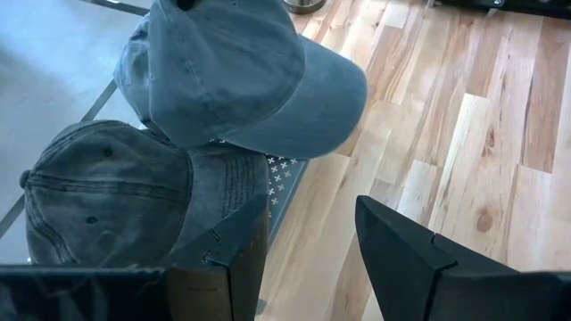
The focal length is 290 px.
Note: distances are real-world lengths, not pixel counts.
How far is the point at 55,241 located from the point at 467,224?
461mm

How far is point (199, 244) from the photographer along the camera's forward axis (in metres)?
0.068

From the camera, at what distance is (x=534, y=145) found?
0.419 meters

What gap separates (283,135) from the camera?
0.993ft

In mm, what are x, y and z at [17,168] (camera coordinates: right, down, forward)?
(-1550, 29, 1641)

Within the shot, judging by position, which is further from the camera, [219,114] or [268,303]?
[268,303]

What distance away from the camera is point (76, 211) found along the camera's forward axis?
0.239 meters

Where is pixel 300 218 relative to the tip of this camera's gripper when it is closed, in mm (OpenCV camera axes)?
(9, 62, 319)

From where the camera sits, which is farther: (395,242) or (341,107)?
(341,107)

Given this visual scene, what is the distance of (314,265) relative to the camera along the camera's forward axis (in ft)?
1.307

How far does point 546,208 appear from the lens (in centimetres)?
38.3

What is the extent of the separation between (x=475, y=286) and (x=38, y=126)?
2.327 meters

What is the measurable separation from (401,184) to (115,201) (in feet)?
1.194

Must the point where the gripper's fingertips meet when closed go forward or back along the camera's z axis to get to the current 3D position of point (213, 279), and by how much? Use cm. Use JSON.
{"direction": "back", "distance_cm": 5.9}

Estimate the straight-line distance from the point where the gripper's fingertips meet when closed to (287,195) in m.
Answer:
0.194

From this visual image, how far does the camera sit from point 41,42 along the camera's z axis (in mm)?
2111

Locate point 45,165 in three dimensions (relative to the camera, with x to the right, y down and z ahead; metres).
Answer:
(-0.208, 0.002, 0.245)

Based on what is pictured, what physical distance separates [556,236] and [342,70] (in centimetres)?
35.2

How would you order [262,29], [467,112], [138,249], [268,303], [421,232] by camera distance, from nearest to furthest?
1. [421,232]
2. [138,249]
3. [262,29]
4. [268,303]
5. [467,112]

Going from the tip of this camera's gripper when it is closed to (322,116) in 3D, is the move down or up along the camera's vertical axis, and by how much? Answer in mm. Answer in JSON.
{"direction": "up", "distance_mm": 67}

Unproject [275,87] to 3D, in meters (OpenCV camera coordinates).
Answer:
(-0.012, -0.075, 0.288)

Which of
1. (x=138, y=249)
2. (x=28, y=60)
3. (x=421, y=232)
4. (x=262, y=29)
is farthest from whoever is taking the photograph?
(x=28, y=60)

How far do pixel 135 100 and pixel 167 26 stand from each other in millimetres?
93

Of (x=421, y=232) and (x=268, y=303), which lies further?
(x=268, y=303)

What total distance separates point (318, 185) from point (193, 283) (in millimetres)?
408

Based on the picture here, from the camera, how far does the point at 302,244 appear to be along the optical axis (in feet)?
1.352

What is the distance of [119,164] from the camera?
0.823 ft
